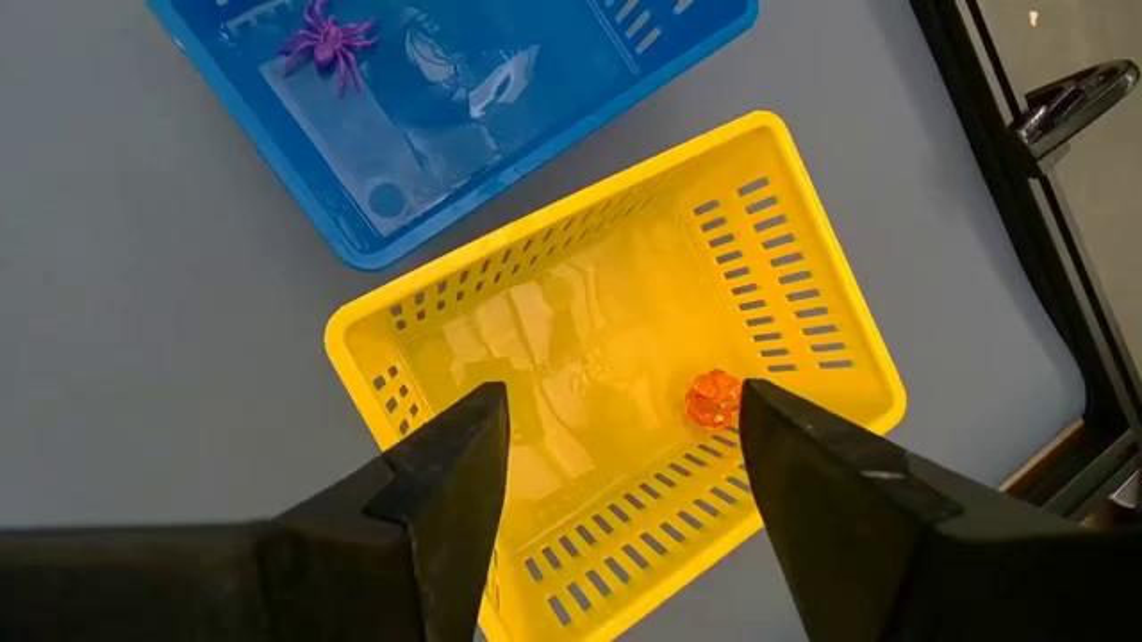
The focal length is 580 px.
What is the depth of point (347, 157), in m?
0.198
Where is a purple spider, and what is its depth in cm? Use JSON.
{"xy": [322, 36], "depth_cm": 19.6}
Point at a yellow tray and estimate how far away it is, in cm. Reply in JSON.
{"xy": [534, 293], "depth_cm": 21.5}
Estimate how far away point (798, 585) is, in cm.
8.6
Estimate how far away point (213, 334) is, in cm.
18.4
